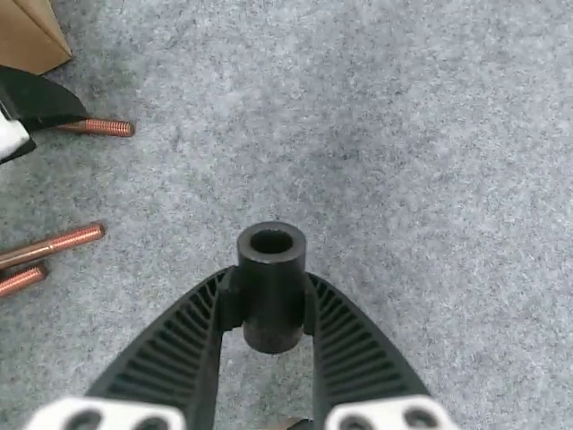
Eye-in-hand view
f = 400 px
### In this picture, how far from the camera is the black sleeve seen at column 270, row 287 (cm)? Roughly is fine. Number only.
11

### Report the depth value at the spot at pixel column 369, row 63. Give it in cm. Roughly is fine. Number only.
27

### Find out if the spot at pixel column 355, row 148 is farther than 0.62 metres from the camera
no

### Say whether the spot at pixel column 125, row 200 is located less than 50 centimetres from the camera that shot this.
yes

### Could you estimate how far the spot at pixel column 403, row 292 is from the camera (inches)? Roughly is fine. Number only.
9

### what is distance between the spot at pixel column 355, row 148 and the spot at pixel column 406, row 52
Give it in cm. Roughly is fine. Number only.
7

